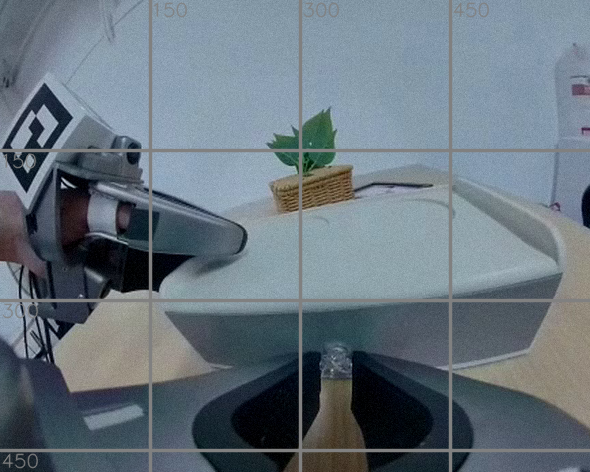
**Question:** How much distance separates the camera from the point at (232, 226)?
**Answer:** 15.1 cm.

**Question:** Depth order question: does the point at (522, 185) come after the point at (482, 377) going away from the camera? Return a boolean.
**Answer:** True

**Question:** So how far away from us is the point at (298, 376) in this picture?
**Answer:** 7.9 cm.

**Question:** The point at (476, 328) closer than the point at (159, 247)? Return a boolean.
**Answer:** True

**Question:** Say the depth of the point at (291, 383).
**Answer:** 7.4 cm.

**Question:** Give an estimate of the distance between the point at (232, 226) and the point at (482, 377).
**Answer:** 19.3 cm.

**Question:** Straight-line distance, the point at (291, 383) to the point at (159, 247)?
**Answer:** 11.2 cm.

